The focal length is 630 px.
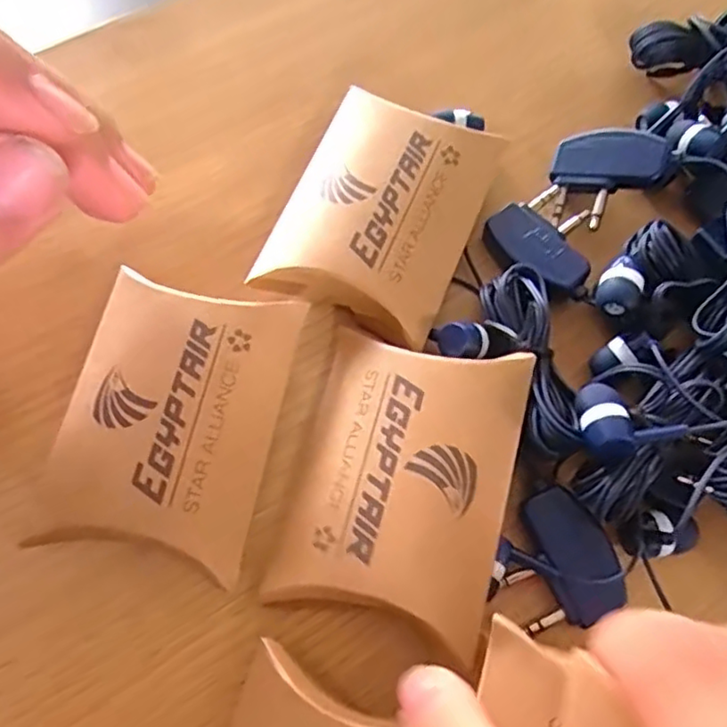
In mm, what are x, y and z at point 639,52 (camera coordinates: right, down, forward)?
(95, -107, 217)

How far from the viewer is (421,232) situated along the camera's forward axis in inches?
7.31

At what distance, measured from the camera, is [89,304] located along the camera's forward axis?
0.626 ft

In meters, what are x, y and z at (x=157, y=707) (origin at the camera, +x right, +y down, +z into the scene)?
(-0.051, 0.085, 0.156)

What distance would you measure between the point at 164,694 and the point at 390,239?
0.440 feet

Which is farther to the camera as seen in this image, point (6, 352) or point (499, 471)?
point (6, 352)

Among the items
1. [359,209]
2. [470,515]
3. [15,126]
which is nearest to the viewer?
[15,126]

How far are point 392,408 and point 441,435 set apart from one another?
0.015 metres

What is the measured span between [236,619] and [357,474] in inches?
1.95

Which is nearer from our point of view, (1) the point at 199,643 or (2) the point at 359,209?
(1) the point at 199,643

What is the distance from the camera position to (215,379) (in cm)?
16.6

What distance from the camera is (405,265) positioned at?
7.13 inches

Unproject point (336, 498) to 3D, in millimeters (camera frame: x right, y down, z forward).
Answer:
(-7, 34, 160)

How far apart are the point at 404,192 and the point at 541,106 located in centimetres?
7.7

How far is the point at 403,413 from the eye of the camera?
0.538 feet

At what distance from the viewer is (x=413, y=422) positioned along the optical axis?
0.162 meters

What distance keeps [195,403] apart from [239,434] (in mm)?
14

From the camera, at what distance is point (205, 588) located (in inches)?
6.50

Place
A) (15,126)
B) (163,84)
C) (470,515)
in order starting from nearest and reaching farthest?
(15,126) < (470,515) < (163,84)

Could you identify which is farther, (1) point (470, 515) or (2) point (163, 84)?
(2) point (163, 84)

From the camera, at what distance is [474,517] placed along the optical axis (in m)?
0.153

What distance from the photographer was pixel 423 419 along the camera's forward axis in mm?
162

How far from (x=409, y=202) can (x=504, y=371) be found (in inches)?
2.30
